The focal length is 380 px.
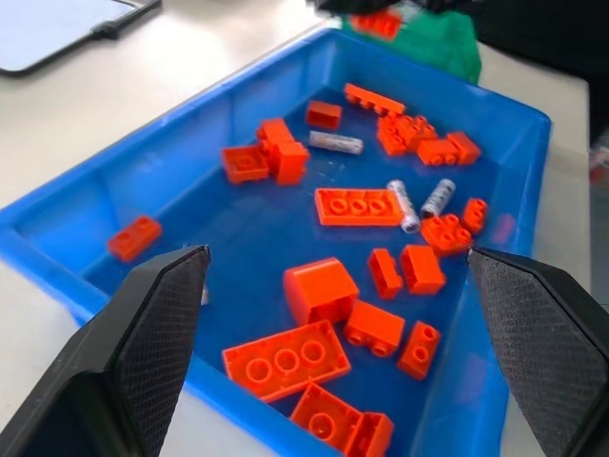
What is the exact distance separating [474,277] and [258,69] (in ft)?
0.791

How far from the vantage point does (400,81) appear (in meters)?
0.359

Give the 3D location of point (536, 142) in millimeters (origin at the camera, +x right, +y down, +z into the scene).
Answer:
(184, -71, 291)

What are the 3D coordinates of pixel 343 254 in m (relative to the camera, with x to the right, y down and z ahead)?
(0.027, 0.015, 0.254)

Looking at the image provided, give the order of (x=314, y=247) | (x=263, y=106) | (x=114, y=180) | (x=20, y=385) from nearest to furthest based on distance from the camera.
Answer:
(x=20, y=385) → (x=114, y=180) → (x=314, y=247) → (x=263, y=106)

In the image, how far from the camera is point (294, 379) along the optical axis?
0.185 meters

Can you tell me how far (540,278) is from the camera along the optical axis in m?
0.073

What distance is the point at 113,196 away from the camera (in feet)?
0.698

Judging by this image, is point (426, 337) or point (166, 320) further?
point (426, 337)

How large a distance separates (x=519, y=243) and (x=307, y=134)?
0.193 metres

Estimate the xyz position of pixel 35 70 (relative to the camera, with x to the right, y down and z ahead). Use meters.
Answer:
(-0.245, -0.148, 0.338)

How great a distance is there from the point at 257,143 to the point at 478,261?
24.6cm

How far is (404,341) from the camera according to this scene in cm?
21.9

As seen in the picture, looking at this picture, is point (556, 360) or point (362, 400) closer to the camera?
point (556, 360)

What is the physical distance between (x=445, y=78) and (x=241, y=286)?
10.52 inches

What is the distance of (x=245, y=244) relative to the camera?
0.808 feet

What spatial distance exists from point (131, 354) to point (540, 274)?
0.077 m

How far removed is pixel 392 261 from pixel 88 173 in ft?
0.599

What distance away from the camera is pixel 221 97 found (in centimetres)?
25.8

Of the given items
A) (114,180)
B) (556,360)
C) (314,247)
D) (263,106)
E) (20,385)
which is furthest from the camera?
(263,106)

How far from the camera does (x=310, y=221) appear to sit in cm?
26.8

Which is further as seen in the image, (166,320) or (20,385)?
(20,385)

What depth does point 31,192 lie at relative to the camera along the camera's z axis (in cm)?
18.0
